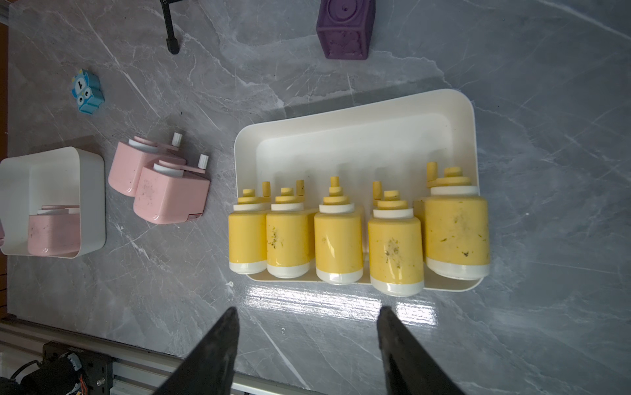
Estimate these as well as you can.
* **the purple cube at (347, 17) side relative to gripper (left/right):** Right
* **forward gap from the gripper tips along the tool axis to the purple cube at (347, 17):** 228 mm
